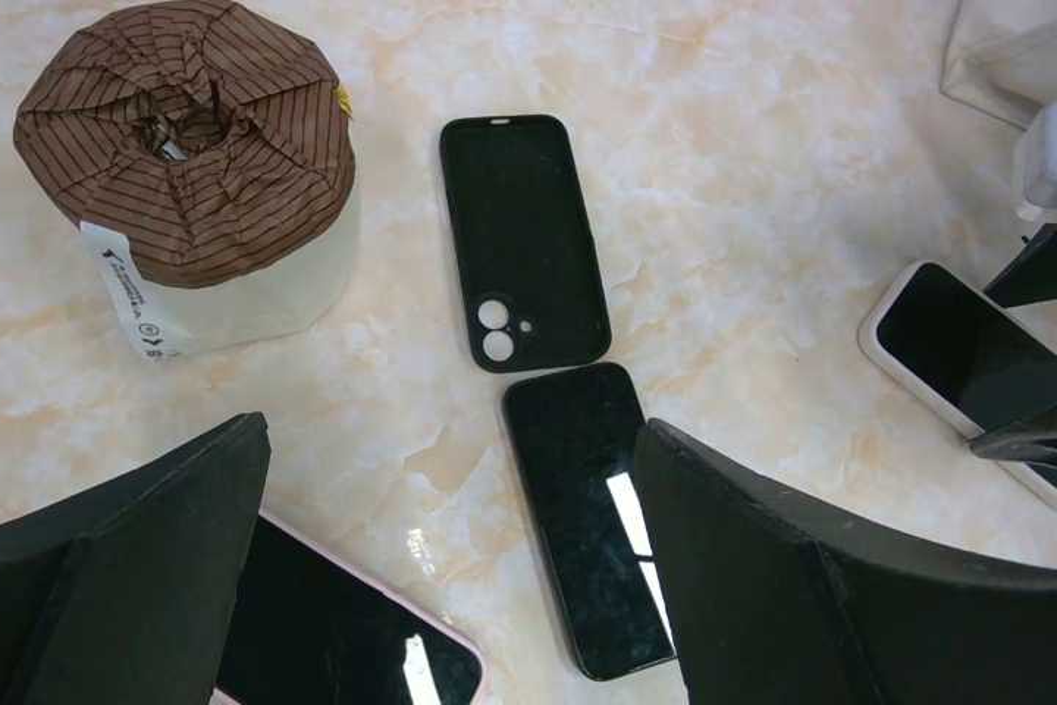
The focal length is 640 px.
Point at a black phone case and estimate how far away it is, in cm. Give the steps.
Position in the image: (549, 282)
Edge pixels: (456, 251), (591, 231)
Apparent span = sqrt((591 - 456)^2 + (251 - 231)^2) = 136 px
True span ≈ 7.9 cm
Distance from the camera = focal length * true span / apparent span = 640 * 7.9 / 136 = 37.2 cm
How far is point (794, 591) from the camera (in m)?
0.08
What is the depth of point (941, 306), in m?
0.37
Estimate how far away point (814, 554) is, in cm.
7.5
